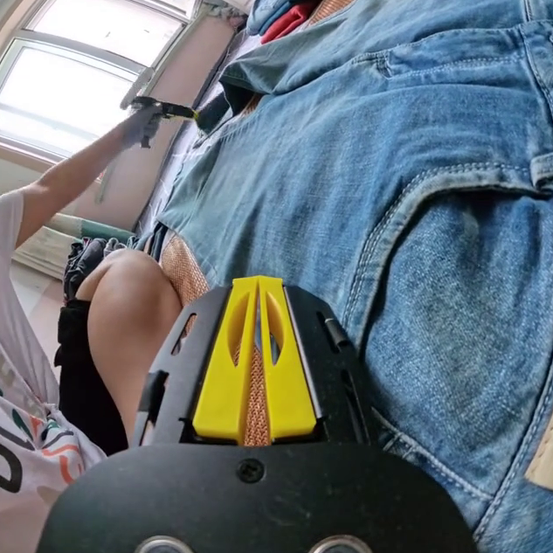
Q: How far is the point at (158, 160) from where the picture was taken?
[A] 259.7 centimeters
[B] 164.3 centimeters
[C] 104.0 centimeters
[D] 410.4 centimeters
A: [B] 164.3 centimeters
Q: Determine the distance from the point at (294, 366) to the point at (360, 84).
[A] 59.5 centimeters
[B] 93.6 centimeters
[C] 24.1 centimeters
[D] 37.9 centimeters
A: [C] 24.1 centimeters
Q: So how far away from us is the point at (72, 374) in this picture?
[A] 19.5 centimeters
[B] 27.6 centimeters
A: [B] 27.6 centimeters
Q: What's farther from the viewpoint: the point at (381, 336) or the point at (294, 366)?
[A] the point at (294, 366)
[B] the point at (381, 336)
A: [B] the point at (381, 336)
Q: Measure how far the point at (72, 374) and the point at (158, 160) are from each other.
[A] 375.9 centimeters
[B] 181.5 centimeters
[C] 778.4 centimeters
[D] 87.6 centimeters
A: [B] 181.5 centimeters
